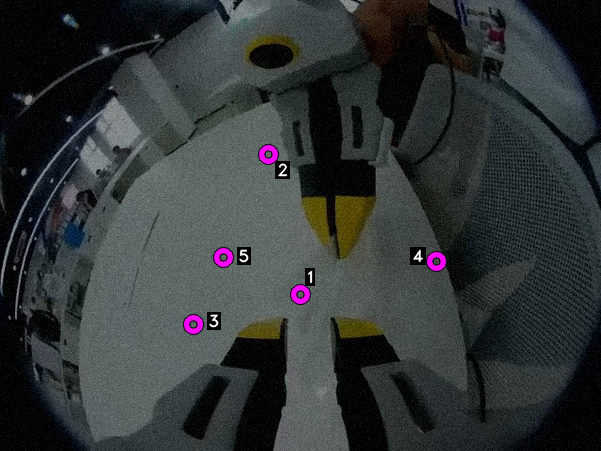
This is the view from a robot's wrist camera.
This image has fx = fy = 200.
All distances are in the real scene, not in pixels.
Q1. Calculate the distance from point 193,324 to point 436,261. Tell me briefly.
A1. Around 32.6 centimetres, point to point.

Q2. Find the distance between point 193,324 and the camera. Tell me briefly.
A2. The depth is 22.7 centimetres.

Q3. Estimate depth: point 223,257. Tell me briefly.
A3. It's roughly 28.0 centimetres from the lens.

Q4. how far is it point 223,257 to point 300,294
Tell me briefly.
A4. Roughly 13.8 centimetres.

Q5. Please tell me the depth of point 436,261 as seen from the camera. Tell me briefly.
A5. It's about 18.4 centimetres away.

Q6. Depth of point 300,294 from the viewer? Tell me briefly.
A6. About 21.5 centimetres from the camera.

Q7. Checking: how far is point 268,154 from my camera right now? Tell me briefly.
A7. The depth is 40.2 centimetres.

